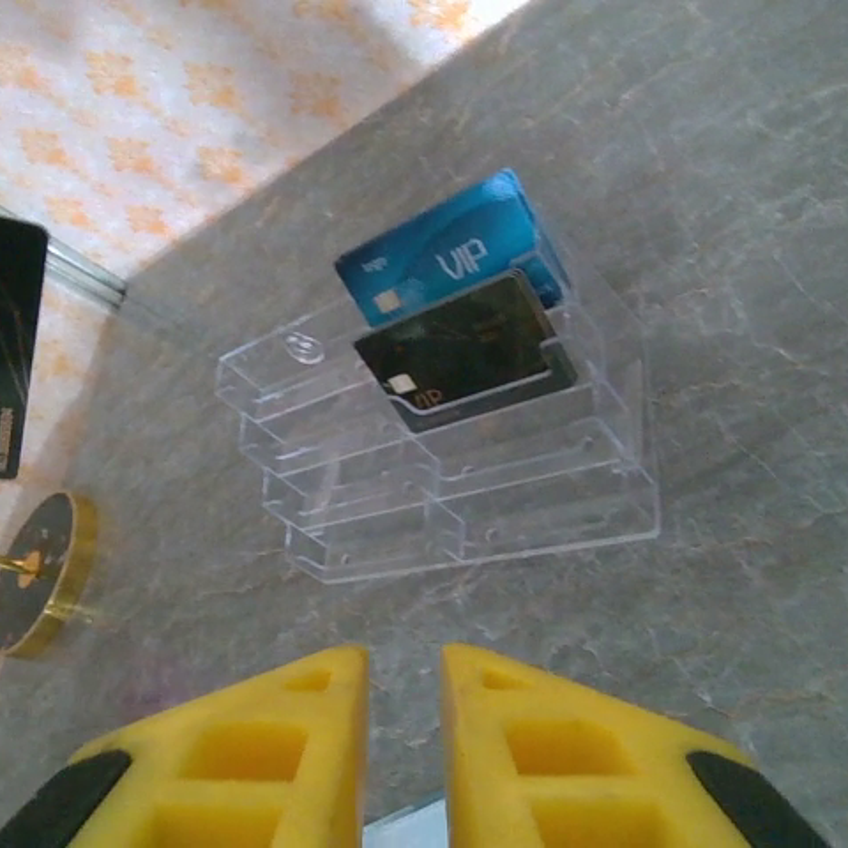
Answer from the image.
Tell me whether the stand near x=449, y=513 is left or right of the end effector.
right
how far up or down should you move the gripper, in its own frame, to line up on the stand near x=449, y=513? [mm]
120 down
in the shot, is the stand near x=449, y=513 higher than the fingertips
yes
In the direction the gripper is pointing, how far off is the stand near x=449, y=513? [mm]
220
